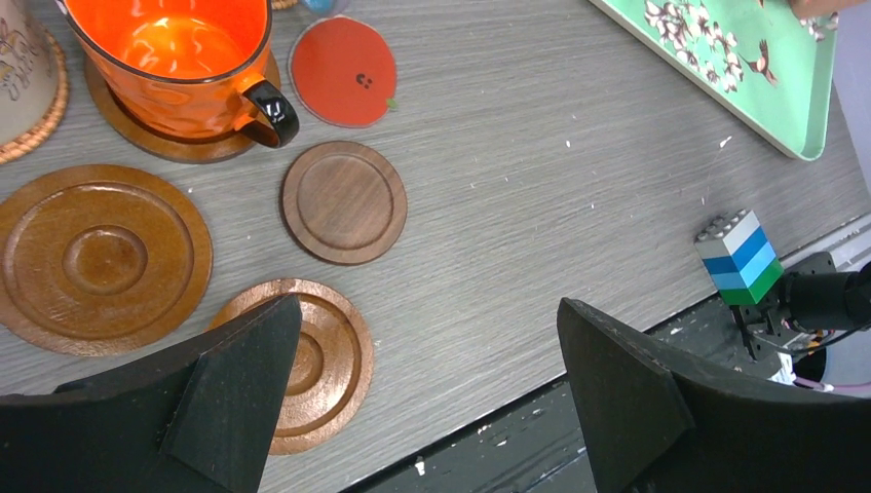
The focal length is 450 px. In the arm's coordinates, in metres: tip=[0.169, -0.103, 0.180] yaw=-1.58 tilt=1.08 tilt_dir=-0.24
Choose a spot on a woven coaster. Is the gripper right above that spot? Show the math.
Woven coaster: at (34, 138)
Going straight down, the gripper lands at: (334, 311)
Error right in the image ≈ -0.171 m
Error up in the image ≈ 0.095 m
Image right, in the arm's axes = (cos(yaw), sin(yaw)) = (cos(-1.58), sin(-1.58)) = (-0.009, -1.000)
Image up, in the arm's axes = (-sin(yaw), cos(yaw)) = (1.000, -0.009)
Move = error right × image right + error up × image up = -0.171 × (-0.009, -1.000) + 0.095 × (1.000, -0.009) = (0.097, 0.170) m
Target = tip + move = (0.169, -0.103) + (0.097, 0.170) = (0.266, 0.067) m
Length of the move = √(0.097² + 0.170²) = 0.196 m
Lined up (within 0.02 m)? 0.196 ≥ 0.02, so no
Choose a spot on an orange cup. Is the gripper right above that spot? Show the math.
Orange cup: at (177, 51)
Going straight down, the gripper lands at: (334, 311)
Error right in the image ≈ -0.104 m
Error up in the image ≈ 0.156 m
Image right, in the arm's axes = (cos(yaw), sin(yaw)) = (cos(-1.58), sin(-1.58)) = (-0.009, -1.000)
Image up, in the arm's axes = (-sin(yaw), cos(yaw)) = (1.000, -0.009)
Move = error right × image right + error up × image up = -0.104 × (-0.009, -1.000) + 0.156 × (1.000, -0.009) = (0.157, 0.103) m
Target = tip + move = (0.169, -0.103) + (0.157, 0.103) = (0.326, 0.000) m
Length of the move = √(0.157² + 0.103²) = 0.188 m
Lined up (within 0.02 m)? 0.188 ≥ 0.02, so no
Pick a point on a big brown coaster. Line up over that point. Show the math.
Big brown coaster: at (107, 241)
Going straight down, the gripper lands at: (334, 311)
Error right in the image ≈ -0.131 m
Error up in the image ≈ 0.039 m
Image right, in the arm's axes = (cos(yaw), sin(yaw)) = (cos(-1.58), sin(-1.58)) = (-0.009, -1.000)
Image up, in the arm's axes = (-sin(yaw), cos(yaw)) = (1.000, -0.009)
Move = error right × image right + error up × image up = -0.131 × (-0.009, -1.000) + 0.039 × (1.000, -0.009) = (0.040, 0.131) m
Target = tip + move = (0.169, -0.103) + (0.040, 0.131) = (0.209, 0.028) m
Length of the move = √(0.040² + 0.131²) = 0.137 m
Already lined up (within 0.02 m)? 0.137 ≥ 0.02, so no
